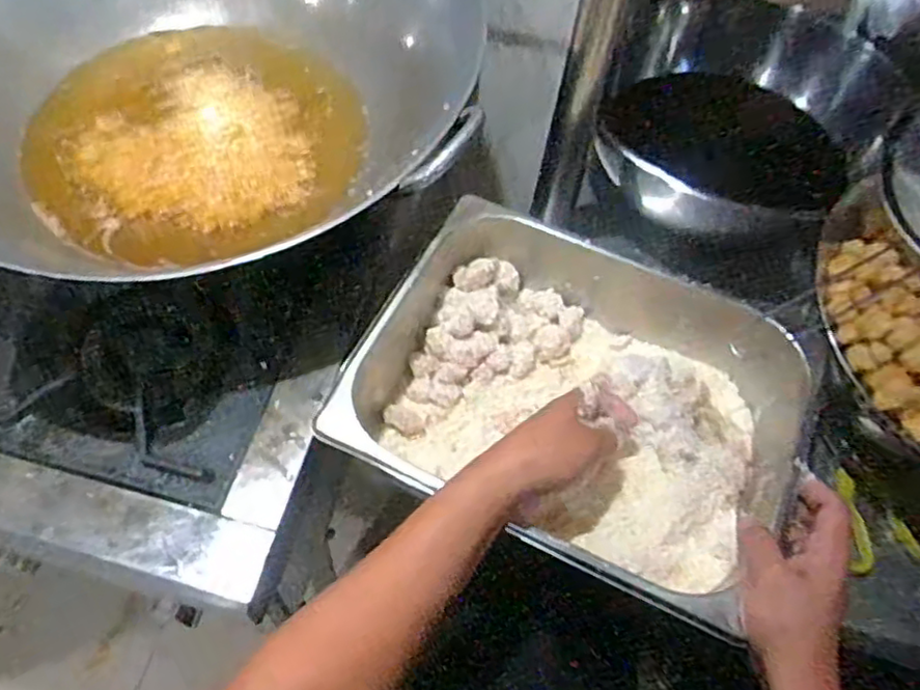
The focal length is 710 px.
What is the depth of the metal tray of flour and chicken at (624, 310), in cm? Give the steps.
Endpoints: (386, 303), (791, 501)
Physical size ≈ 36.3 cm
Apparent size = √((791 − 386)² + (501 − 303)²) = 451 px
Distance from the camera = focal length × physical size ÷ apparent size = 710 × 36.3 ÷ 451 = 57.1 cm
